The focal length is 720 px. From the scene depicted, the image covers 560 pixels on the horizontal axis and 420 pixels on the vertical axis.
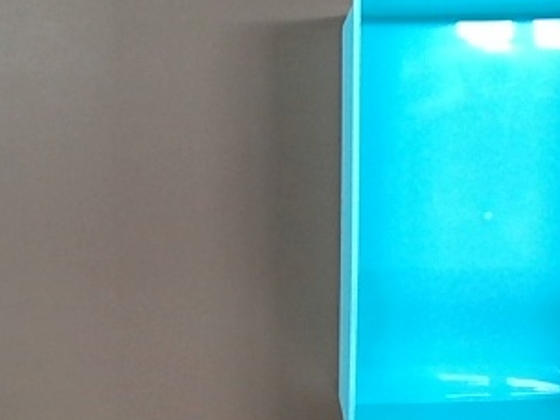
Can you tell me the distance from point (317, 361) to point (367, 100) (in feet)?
0.68

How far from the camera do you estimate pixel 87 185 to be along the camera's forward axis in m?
0.54

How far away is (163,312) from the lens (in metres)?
0.55

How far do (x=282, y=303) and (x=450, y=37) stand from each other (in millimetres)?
232

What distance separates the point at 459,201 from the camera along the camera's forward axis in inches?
22.07

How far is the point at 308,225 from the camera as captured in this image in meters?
0.56

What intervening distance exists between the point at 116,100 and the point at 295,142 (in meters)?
0.14

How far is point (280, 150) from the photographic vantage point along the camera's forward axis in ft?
1.79

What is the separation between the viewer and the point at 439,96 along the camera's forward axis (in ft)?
1.81

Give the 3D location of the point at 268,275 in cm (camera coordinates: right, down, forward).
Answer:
(-1.0, 5.2, 55.6)

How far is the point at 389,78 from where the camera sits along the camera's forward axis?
547mm

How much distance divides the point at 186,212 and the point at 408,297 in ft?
0.61

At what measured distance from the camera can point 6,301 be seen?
0.54 m

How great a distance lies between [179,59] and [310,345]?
0.788 feet

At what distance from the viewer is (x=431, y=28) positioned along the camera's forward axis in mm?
546

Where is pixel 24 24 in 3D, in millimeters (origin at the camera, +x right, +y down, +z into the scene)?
(-185, -134, 522)

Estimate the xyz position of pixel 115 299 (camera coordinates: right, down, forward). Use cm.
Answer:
(-12.9, 7.0, 54.8)

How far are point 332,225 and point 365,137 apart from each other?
0.231 ft
